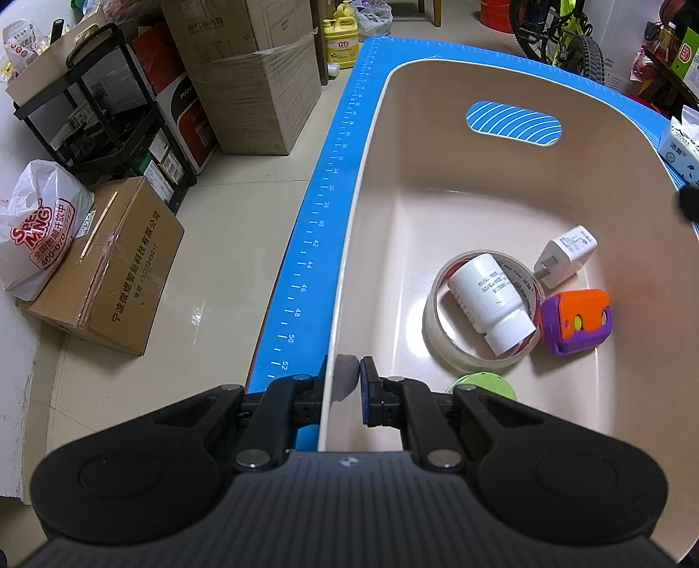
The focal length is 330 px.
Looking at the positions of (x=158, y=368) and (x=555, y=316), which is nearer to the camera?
(x=555, y=316)

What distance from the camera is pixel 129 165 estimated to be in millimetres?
661

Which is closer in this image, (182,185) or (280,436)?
(280,436)

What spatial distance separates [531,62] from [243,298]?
2.583 ft

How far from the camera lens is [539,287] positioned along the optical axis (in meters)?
0.198

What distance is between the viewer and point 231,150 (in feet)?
3.196

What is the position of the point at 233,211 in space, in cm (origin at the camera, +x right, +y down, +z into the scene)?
(-33.5, -21.4, 87.9)

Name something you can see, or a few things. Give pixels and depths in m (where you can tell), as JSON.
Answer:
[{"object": "black shelf", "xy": [88, 109]}, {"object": "blue mat", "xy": [306, 262], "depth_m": 0.249}, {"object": "green disc", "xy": [485, 385]}, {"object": "white charger", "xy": [568, 256], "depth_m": 0.191}, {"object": "plastic bag", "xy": [35, 227]}, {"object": "tape roll", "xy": [437, 332], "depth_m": 0.199}]

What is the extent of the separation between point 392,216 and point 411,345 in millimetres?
100

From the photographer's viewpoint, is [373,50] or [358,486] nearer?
[358,486]

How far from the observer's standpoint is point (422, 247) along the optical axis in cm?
24.8

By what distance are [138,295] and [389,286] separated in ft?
2.302

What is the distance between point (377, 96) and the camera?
13.52 inches

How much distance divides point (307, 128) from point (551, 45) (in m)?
0.879

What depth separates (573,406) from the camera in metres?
0.181

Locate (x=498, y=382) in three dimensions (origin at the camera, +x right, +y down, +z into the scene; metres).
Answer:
(0.092, 0.060, 0.180)

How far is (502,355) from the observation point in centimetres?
19.1

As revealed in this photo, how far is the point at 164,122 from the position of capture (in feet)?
2.396
